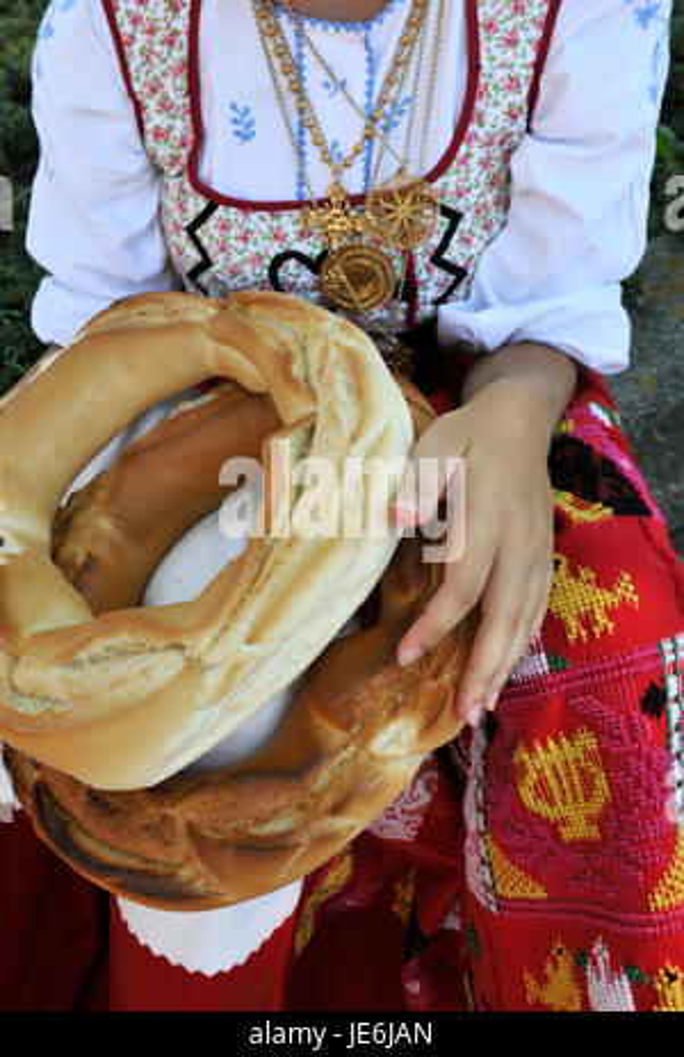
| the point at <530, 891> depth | 30.5 inches. |
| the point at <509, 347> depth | 32.5 inches. |
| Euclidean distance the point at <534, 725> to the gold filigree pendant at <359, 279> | 11.1 inches. |
